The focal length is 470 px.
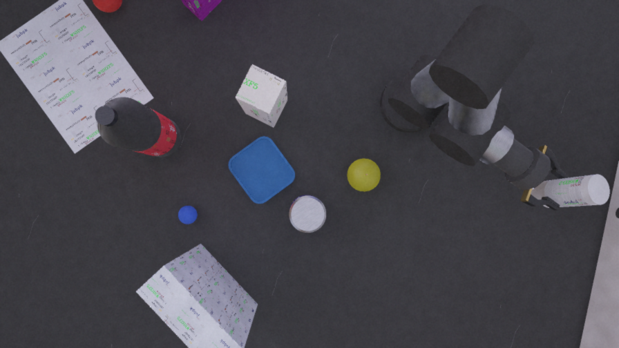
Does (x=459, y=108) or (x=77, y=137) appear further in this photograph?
(x=77, y=137)

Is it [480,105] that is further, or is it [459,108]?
[459,108]

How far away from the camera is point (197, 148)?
1047 millimetres

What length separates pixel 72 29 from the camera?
3.431ft

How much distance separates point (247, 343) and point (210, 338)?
1.040ft

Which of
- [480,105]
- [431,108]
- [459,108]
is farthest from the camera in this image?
[431,108]

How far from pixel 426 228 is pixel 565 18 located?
1.898ft

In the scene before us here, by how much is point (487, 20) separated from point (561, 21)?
0.582m

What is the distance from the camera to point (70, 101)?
3.415 feet

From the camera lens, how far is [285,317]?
3.419 ft

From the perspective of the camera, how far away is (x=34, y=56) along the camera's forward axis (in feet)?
3.416

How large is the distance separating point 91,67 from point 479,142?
0.826m

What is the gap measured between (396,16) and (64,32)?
739mm

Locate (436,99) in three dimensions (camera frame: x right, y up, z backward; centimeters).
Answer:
(21.8, 12.8, -81.1)

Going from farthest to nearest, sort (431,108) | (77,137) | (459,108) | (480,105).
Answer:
(77,137)
(431,108)
(459,108)
(480,105)

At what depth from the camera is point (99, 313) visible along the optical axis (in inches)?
40.52

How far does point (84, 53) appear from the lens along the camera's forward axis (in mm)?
1045

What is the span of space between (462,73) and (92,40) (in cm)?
81.9

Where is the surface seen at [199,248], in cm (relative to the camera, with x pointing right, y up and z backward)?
(-23.2, -15.7, -99.9)

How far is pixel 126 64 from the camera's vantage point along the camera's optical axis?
1.047 meters

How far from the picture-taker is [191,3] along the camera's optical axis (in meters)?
0.959

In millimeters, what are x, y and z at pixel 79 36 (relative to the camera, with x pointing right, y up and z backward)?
(-508, 304, -1046)
